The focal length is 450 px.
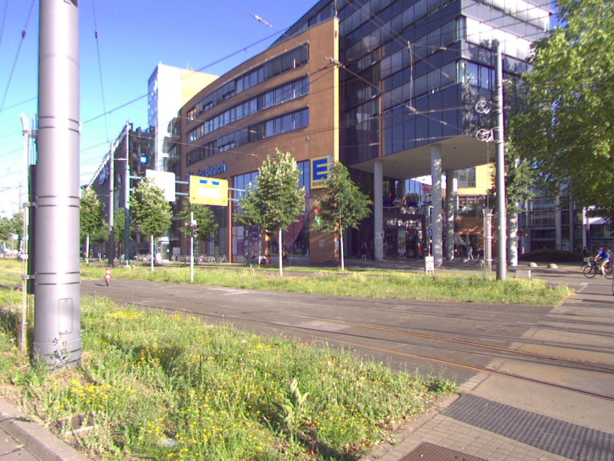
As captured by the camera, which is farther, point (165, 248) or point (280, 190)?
point (165, 248)

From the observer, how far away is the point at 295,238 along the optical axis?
46994 millimetres

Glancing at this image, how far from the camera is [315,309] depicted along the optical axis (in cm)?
1267

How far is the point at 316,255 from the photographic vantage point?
145ft

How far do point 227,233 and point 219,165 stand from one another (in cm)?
894

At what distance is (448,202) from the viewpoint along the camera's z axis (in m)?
47.8

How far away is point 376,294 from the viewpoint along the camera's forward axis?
17110 mm

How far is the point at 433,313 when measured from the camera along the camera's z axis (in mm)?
11947

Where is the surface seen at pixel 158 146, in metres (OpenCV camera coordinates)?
(-23.85, -13.20, 73.67)

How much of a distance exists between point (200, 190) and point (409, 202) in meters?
23.2

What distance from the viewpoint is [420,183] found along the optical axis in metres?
60.4

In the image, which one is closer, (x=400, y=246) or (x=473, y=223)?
(x=400, y=246)

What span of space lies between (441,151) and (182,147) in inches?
1758

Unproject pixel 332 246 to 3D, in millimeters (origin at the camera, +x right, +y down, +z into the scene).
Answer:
(2430, 1485, 42987)

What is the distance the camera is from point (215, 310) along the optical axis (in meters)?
12.7

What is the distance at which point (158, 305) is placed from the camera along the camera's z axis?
14.1 meters

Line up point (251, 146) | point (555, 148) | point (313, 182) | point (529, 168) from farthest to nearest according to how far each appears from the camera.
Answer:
1. point (251, 146)
2. point (313, 182)
3. point (555, 148)
4. point (529, 168)

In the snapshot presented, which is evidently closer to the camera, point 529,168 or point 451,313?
point 451,313

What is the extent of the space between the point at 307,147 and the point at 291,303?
32.9m

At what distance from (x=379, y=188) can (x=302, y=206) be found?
70.1ft

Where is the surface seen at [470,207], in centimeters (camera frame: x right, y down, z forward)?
(2585, -352, 7102)

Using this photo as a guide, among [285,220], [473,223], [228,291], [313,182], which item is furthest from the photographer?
[473,223]

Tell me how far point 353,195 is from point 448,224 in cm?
1834
